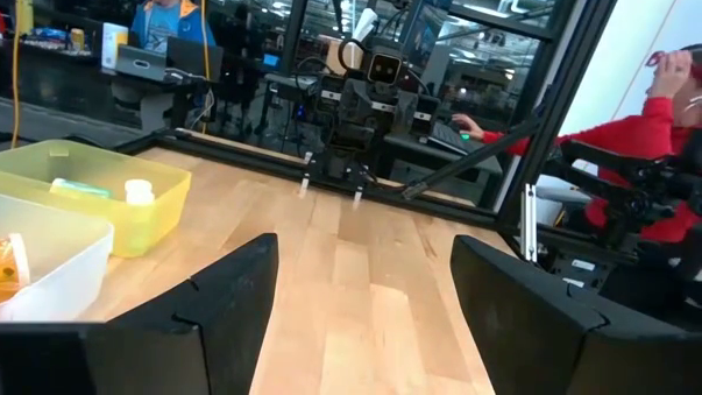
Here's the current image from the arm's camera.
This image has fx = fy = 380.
### How far away does the yellow bin at (139, 224) sit from the point where this was shot? Report lengths in cm. Leave out the unit.
39.2

### how far left-right is the yellow bin at (139, 224) relative to the hand
Report lengths in cm.
21.4 to the left

